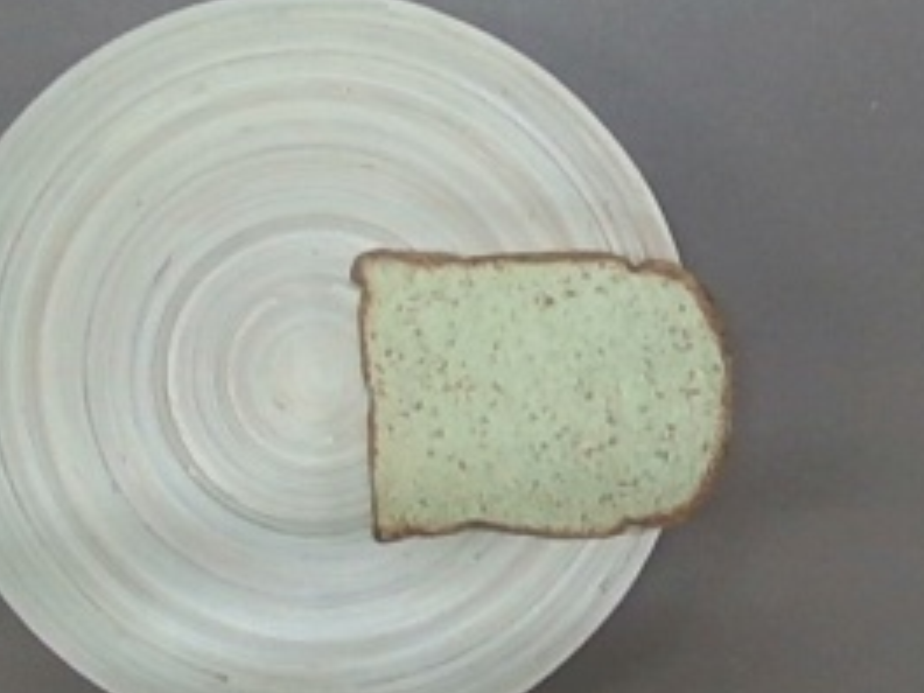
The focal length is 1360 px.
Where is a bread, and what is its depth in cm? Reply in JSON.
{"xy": [551, 393], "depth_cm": 51.9}
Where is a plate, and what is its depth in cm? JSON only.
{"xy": [145, 400], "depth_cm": 55.3}
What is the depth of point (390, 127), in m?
0.528
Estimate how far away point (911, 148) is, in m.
0.553
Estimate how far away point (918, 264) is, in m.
0.560
